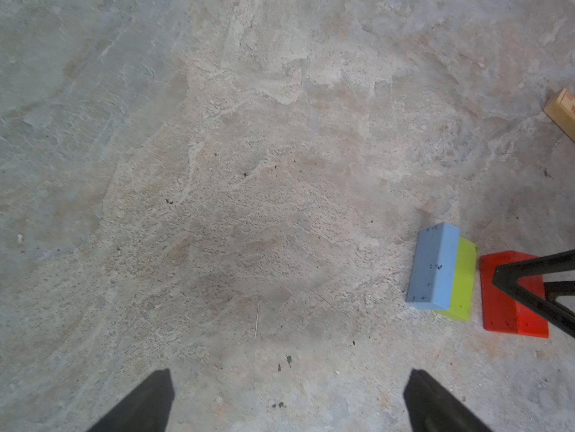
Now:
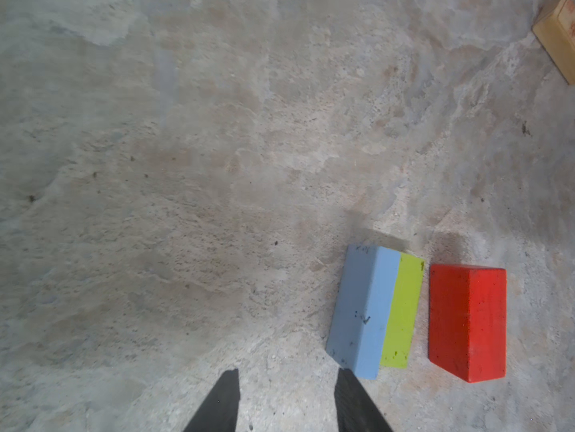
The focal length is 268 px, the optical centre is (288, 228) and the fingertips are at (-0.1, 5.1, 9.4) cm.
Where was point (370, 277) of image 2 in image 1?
[439, 241]
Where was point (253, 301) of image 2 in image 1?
[357, 255]
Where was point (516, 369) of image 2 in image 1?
[564, 359]
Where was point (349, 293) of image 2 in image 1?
[423, 256]
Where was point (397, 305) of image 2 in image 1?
[458, 271]
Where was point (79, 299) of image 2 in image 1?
[261, 232]
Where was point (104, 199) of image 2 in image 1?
[279, 180]
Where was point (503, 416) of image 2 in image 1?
[557, 399]
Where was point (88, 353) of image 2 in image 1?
[262, 265]
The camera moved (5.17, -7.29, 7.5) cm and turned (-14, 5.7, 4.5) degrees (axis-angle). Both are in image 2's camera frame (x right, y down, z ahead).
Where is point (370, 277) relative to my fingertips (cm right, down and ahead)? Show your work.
Same point in image 1: (439, 241)
Lens distortion: small
With the camera's turn undone = (439, 241) rotated by (14, -5.7, -4.5) degrees = (407, 165)
Shift in y = 165 − 277 = -112 px
Pixels from centre = 165 − 228 = -63 px
Depth = (focal length × move down − pixels from centre × move ahead) ÷ shift = (268 × (-7.29) − (-63) × 7.5) ÷ (-112) = (-1953.72 − (-472.5)) ÷ (-112) = -1481.22 ÷ (-112) = 13.2 cm
Right of the camera = (x − centre x) × depth ÷ focal length = (370 − 288) × 13.2 ÷ 268 = 4.0 cm
Down from the camera = (y − centre y) × depth ÷ focal length = (277 − 228) × 13.2 ÷ 268 = 2.4 cm
Offset = (right, down, depth) − fingertips = (4.0, 2.4, 13.2) − (-0.1, 5.1, 9.4) = (4.1, -2.7, 3.8) cm
Between the fingers? no
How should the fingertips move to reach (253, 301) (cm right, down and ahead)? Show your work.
Same point in image 1: (357, 255)
Lens distortion: small
With the camera's turn undone = (357, 255) rotated by (14, -5.7, -4.5) degrees = (329, 185)
Shift in y = 185 − 301 = -116 px
Pixels from centre = 185 − 228 = -43 px
Depth = (focal length × move down − pixels from centre × move ahead) ÷ shift = (268 × (-7.29) − (-43) × 7.5) ÷ (-116) = (-1953.72 − (-322.5)) ÷ (-116) = -1631.22 ÷ (-116) = 14.1 cm
Right of the camera ≈ -1.8 cm
Down from the camera ≈ 3.5 cm
Offset = (right, down, depth) − fingertips = (-1.8, 3.5, 14.1) − (-0.1, 5.1, 9.4) = (-1.7, -1.6, 4.7) cm
Between the fingers? no
